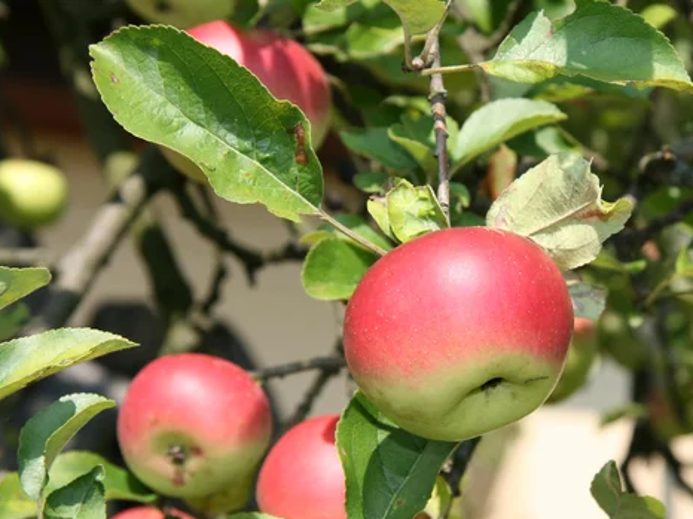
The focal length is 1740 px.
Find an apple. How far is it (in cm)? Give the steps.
Position in the image: (460, 332)
Edge pixels: (350, 371), (567, 290)
Size in pixels = √((567 - 350)² + (371 - 290)²) = 232 px
Actual size ≈ 7.1 cm
Distance from the camera = focal length × actual size / size in pixels = 1740 × 7.1 / 232 = 53.2 cm
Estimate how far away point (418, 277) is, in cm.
52.7
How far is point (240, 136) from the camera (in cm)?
57.4
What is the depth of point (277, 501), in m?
0.633
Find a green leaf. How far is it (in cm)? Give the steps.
Position in the image: (210, 118)
Edge pixels: (103, 40), (320, 198)
Size in pixels = √((320 - 103)² + (198 - 40)²) = 268 px
Actual size ≈ 8.7 cm
Distance from the camera = focal length × actual size / size in pixels = 1740 × 8.7 / 268 = 56.5 cm
